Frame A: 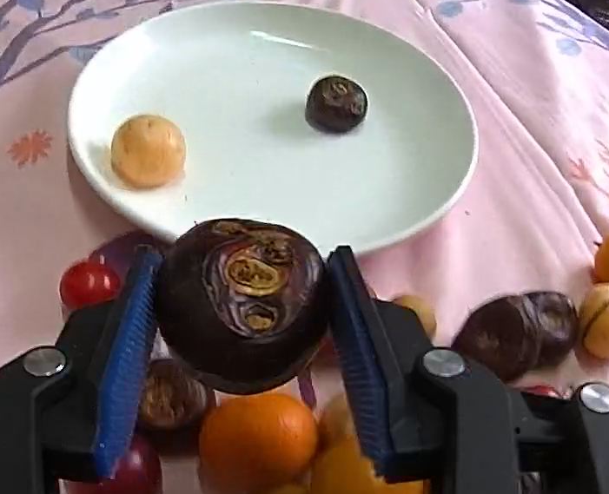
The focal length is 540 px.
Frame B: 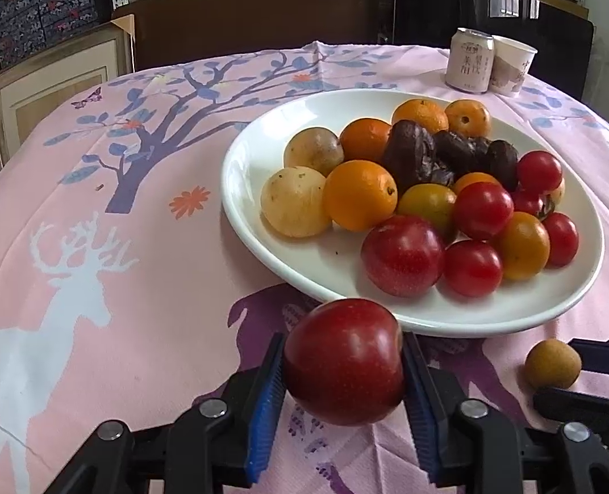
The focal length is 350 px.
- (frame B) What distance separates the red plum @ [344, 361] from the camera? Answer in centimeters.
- 9.1 cm.
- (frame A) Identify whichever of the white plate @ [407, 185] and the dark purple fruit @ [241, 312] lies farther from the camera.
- The white plate.
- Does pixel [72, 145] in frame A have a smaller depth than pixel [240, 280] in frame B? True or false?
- False.
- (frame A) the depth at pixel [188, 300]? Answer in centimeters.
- 10.6 cm.
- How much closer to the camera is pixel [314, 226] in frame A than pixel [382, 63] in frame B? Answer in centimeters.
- 19.5 cm.
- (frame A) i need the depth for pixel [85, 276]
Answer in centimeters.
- 23.5 cm.
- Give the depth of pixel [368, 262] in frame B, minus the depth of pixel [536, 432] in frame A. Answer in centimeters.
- 7.9 cm.
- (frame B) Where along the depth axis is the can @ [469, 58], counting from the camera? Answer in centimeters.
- 38.9 cm.
